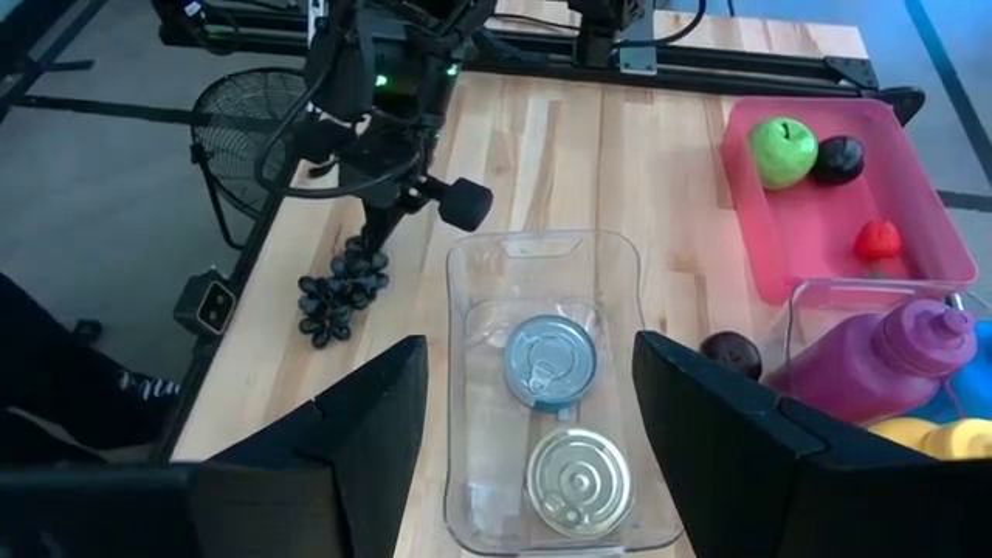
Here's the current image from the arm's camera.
**What offset, measured in the gripper's frame, separates the fingertips from the can at pixel <580, 490>? Round it. Tell me briefly.**
Roughly 0.06 m right, 0.24 m down and 0.22 m forward.

